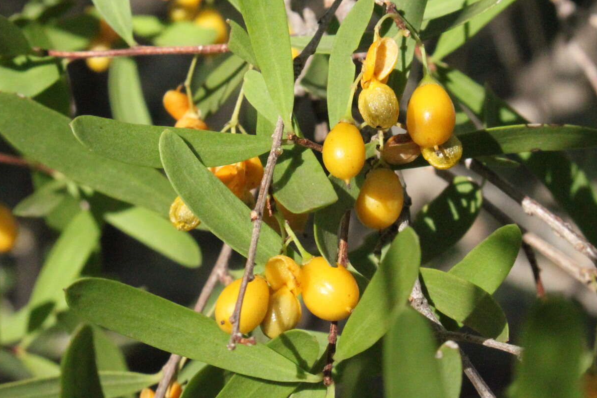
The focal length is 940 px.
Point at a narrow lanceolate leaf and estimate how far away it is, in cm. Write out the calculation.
Location: (174, 329)
Endpoints: (68, 288), (313, 381)
Size in the image = sqrt((313 - 68)^2 + (381 - 288)^2) = 262 px
Physical size: about 5.2 cm
Distance = focal length * physical size / size in the image = 940 * 5.2 / 262 = 18.7 cm
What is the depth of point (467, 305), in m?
0.189
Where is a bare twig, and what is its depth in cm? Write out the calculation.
Location: (256, 229)
Endpoints: (232, 349), (280, 117)
Size in the image = sqrt((280 - 232)^2 + (349 - 117)^2) = 237 px
Physical size: about 4.5 cm
Distance = focal length * physical size / size in the image = 940 * 4.5 / 237 = 17.8 cm
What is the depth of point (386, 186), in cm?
18.6
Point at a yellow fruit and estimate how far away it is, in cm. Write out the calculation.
Location: (430, 115)
Endpoints: (430, 81), (430, 147)
Size in the image = 147 - 81 = 66 px
Physical size: about 1.3 cm
Distance = focal length * physical size / size in the image = 940 * 1.3 / 66 = 18.5 cm
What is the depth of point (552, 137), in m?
0.202
